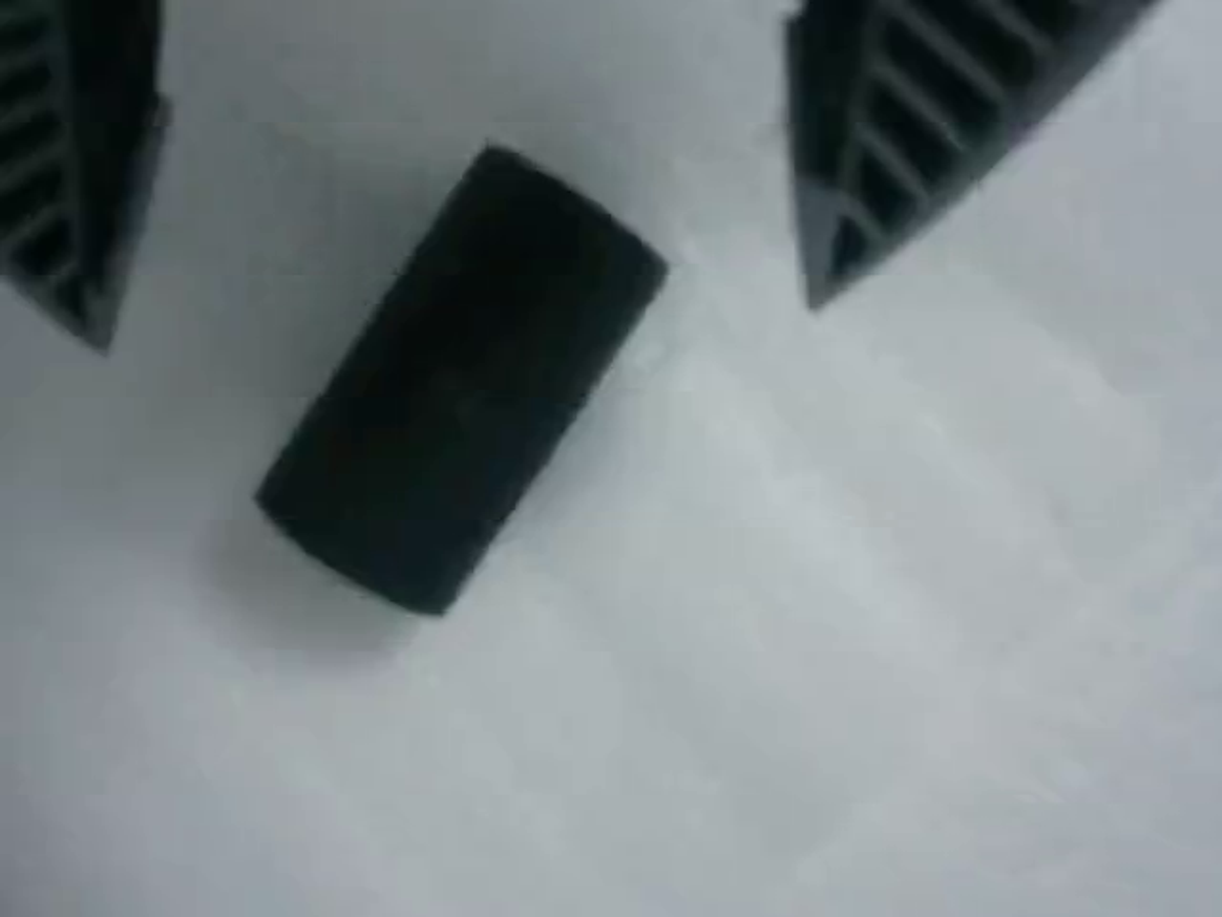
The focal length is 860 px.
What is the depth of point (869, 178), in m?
0.088
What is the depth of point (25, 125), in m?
0.080
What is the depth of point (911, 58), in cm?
7.6
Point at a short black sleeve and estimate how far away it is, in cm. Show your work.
Pixel: (461, 383)
Endpoints: (338, 571), (585, 197)
Size in the image = sqrt((585 - 338)^2 + (571 - 197)^2) = 448 px
Actual size ≈ 6.8 cm
Depth = focal length * actual size / size in the image = 860 * 6.8 / 448 = 13.1 cm
